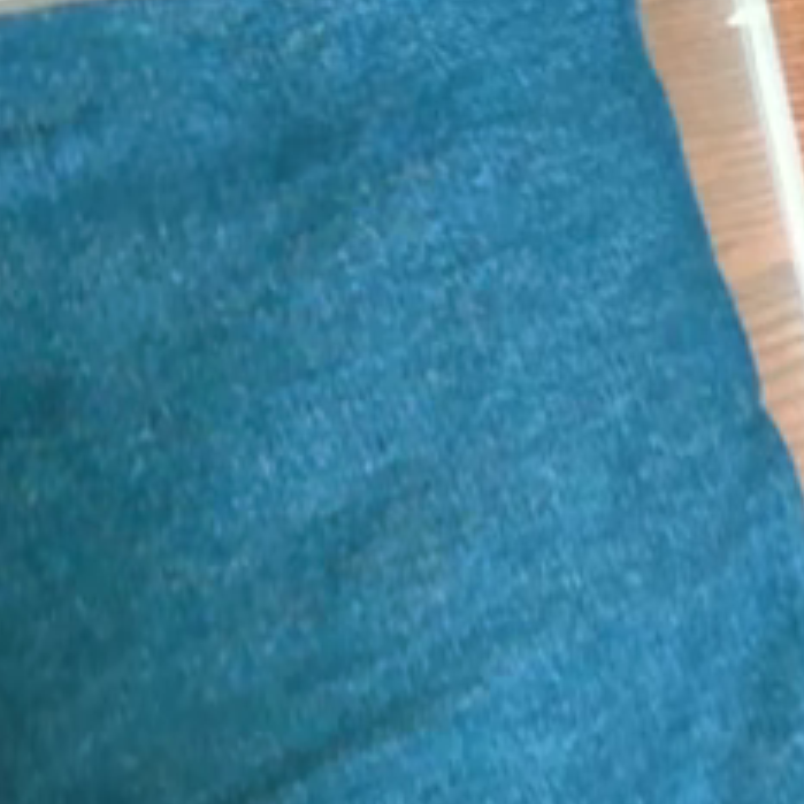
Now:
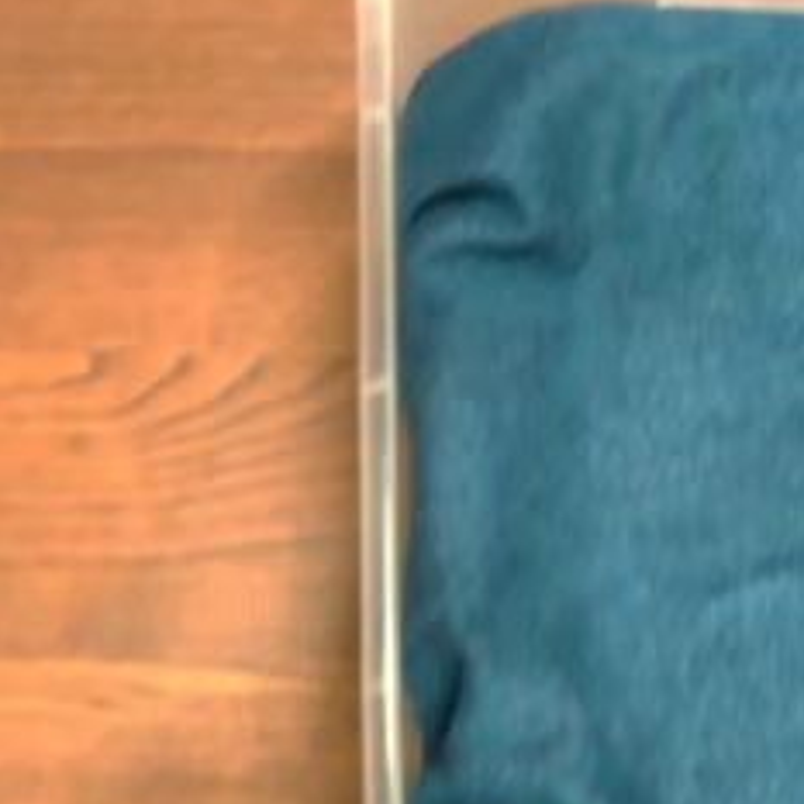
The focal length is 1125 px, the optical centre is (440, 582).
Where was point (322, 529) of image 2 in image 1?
out of view
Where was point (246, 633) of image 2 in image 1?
out of view
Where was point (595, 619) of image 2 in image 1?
out of view
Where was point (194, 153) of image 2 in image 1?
out of view
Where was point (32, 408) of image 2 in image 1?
out of view
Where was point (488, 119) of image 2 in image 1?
out of view
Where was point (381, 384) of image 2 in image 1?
out of view
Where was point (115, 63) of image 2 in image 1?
out of view
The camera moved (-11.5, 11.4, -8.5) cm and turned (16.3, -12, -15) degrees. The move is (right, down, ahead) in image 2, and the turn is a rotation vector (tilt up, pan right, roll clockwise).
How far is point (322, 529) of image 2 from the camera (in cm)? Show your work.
In image 1: out of view, so can't triangulate
Estimated depth ≈ 43.3 cm
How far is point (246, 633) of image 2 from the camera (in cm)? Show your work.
In image 1: out of view, so can't triangulate
Estimated depth ≈ 42.5 cm
